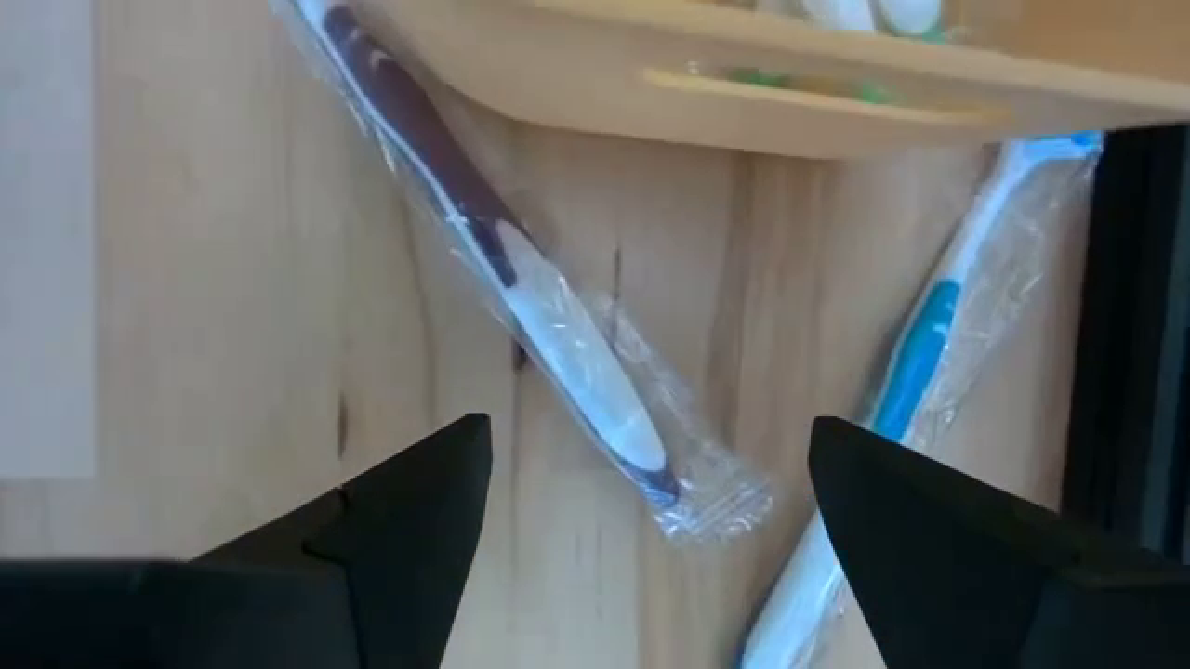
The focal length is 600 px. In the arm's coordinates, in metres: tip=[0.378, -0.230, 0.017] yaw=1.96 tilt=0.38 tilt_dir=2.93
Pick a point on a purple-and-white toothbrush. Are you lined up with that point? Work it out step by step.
Purple-and-white toothbrush: at (502, 261)
Spot straight below the gripper: (621, 420)
Error right in the image ≈ -0.025 m
Error up in the image ≈ 0.034 m
Image right, in the arm's axes = (cos(yaw), sin(yaw)) = (cos(1.96), sin(1.96)) = (-0.379, 0.925)
Image up, in the arm's axes = (-sin(yaw), cos(yaw)) = (-0.925, -0.379)
Move = error right × image right + error up × image up = -0.025 × (-0.379, 0.925) + 0.034 × (-0.925, -0.379) = (-0.022, -0.036) m
Goal = tip + move = (0.378, -0.230) + (-0.022, -0.036) = (0.356, -0.266) m
Length of the move = √((-0.022)² + (-0.036)²) = 0.042 m
Lined up (within 0.02 m)? 0.042 ≥ 0.02, so no
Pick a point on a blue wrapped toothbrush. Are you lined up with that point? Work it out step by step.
Blue wrapped toothbrush: at (913, 389)
Spot straight below the gripper: (621, 420)
Error right in the image ≈ 0.069 m
Error up in the image ≈ 0.006 m
Image right, in the arm's axes = (cos(yaw), sin(yaw)) = (cos(1.96), sin(1.96)) = (-0.379, 0.925)
Image up, in the arm's axes = (-sin(yaw), cos(yaw)) = (-0.925, -0.379)
Move = error right × image right + error up × image up = 0.069 × (-0.379, 0.925) + 0.006 × (-0.925, -0.379) = (-0.032, 0.062) m
Goal = tip + move = (0.378, -0.230) + (-0.032, 0.062) = (0.346, -0.168) m
Length of the move = √((-0.032)² + 0.062²) = 0.070 m
Lined up (within 0.02 m)? 0.070 ≥ 0.02, so no
